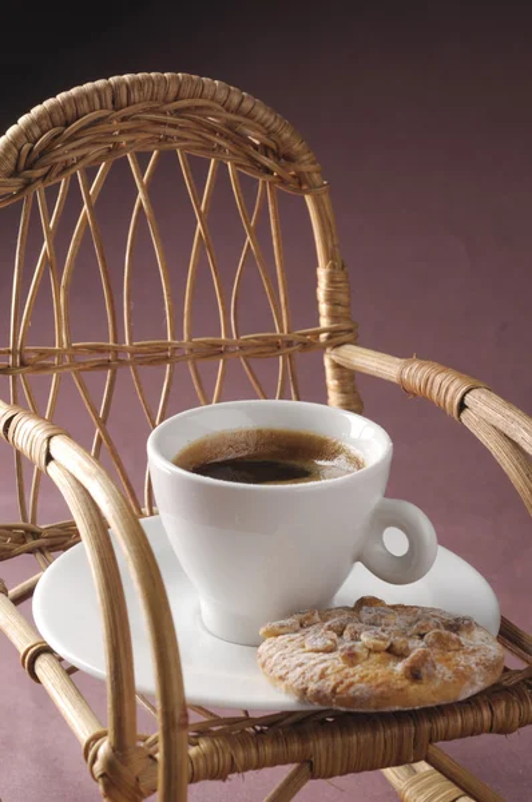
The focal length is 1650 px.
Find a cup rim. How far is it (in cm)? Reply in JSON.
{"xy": [262, 487], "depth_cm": 52.2}
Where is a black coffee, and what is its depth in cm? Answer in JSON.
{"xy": [269, 456], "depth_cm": 58.9}
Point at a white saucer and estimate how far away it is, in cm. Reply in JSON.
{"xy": [206, 650], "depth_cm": 54.3}
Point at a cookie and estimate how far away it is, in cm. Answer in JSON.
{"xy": [378, 655], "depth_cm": 51.1}
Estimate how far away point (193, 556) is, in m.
0.547
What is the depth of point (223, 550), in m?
0.536
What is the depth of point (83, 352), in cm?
69.2
